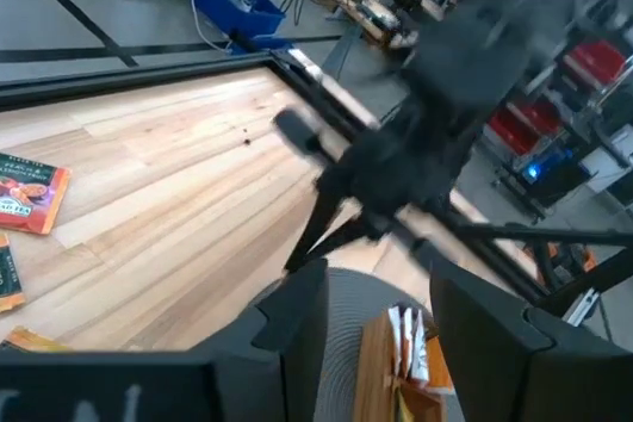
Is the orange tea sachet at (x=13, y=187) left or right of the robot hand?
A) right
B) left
B)
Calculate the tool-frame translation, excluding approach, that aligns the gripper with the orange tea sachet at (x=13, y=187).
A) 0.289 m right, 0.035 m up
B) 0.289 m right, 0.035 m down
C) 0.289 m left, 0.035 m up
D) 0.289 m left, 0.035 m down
D)
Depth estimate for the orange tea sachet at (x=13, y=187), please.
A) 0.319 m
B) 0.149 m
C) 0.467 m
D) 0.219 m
A)
